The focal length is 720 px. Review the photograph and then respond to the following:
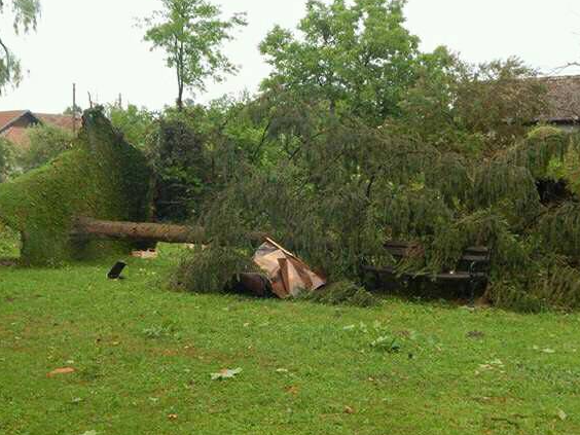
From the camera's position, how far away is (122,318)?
8.52 metres

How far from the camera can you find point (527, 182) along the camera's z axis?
10.4 metres

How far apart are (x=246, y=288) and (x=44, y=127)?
3985 centimetres

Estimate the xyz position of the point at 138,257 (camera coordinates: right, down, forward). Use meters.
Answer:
(-3.25, 0.86, 15.44)

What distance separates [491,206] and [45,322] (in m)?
6.42

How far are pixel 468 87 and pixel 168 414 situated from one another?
21.6 meters

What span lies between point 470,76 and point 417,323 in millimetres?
19050

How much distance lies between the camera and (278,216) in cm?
1142

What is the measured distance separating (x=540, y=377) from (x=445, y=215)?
179 inches

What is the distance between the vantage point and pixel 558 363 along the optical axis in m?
6.56

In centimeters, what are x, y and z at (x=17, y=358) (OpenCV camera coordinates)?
(-245, 127, 649)

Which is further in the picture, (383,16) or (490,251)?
(383,16)

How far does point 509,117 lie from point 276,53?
1874cm

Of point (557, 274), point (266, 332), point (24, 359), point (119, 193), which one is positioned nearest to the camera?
point (24, 359)

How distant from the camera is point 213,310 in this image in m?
9.26

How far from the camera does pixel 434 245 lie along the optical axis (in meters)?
10.4

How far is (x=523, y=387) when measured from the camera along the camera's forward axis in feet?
18.8

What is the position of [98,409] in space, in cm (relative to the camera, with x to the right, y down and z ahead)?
(-134, 134, 504)

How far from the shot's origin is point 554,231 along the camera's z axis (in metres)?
10.2

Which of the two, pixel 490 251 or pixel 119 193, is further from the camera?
pixel 119 193

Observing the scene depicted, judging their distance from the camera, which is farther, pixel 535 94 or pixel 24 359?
pixel 535 94

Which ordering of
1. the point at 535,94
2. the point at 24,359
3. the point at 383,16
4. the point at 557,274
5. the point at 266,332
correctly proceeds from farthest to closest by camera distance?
1. the point at 383,16
2. the point at 535,94
3. the point at 557,274
4. the point at 266,332
5. the point at 24,359

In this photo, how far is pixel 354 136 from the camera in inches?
443
